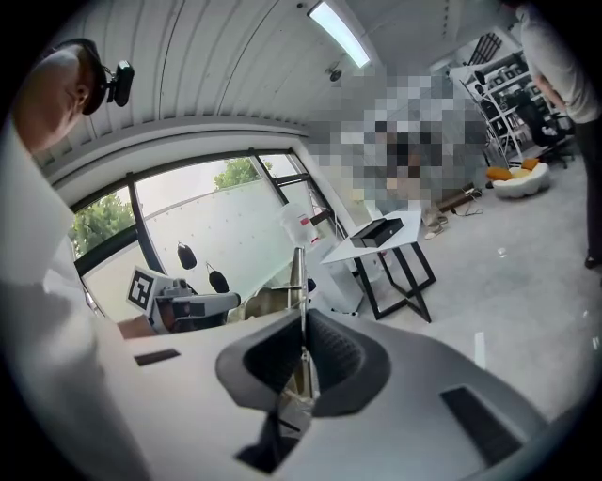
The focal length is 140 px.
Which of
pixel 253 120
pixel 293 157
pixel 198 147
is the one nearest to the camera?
pixel 198 147

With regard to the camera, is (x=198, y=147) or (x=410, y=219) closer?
(x=410, y=219)

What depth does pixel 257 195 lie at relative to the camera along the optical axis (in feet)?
6.142

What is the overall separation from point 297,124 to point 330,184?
1.480 m

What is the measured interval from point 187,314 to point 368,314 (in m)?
1.527

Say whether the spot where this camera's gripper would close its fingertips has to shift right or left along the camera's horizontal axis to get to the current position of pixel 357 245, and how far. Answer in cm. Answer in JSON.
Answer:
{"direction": "right", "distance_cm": 36.3}

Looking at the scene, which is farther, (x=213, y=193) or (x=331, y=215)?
(x=331, y=215)

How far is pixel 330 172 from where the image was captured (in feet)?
7.675

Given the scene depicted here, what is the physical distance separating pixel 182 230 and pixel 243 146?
1.522 metres

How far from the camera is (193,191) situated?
1378mm

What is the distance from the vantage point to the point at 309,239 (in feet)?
4.635

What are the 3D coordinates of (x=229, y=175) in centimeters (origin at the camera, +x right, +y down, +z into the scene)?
(-102.9, -89.5, 172.8)

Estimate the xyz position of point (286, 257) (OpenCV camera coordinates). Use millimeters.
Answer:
(-237, 238, 1838)

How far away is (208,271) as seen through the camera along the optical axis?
1.274 metres

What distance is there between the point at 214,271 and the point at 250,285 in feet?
1.378

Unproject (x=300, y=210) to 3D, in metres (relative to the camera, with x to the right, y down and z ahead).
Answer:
(-0.041, -0.297, 1.431)

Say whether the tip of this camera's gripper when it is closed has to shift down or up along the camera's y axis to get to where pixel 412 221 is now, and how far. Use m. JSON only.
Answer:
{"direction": "up", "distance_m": 0.165}

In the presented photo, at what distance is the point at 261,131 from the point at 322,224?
1919 millimetres

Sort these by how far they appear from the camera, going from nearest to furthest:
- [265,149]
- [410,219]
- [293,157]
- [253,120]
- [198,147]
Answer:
[410,219] → [198,147] → [253,120] → [265,149] → [293,157]

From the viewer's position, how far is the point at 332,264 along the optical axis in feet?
4.624

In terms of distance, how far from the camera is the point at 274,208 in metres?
1.966

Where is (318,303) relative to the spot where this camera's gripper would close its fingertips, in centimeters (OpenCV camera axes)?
(16.4, 67.7, 141.8)

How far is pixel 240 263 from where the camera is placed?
1.488 meters

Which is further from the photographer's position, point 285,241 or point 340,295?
point 285,241

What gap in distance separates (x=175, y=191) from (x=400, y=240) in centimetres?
213.1

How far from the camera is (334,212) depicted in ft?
8.707

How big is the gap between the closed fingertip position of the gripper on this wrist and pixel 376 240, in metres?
0.725
